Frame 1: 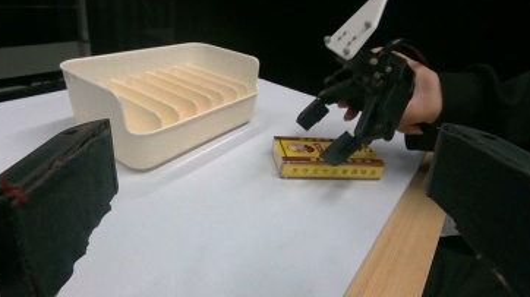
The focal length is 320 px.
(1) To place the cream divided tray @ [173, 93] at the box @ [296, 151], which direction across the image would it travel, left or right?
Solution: right
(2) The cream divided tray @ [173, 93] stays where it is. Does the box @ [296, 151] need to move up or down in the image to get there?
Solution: up
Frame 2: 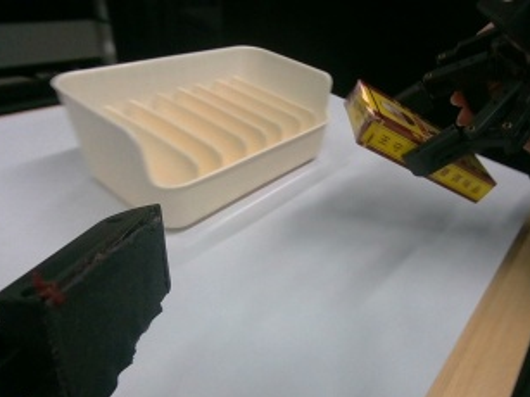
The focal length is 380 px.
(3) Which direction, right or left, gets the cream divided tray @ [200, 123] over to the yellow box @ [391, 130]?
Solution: right
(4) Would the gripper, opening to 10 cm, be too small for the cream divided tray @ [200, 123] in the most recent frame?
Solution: Yes
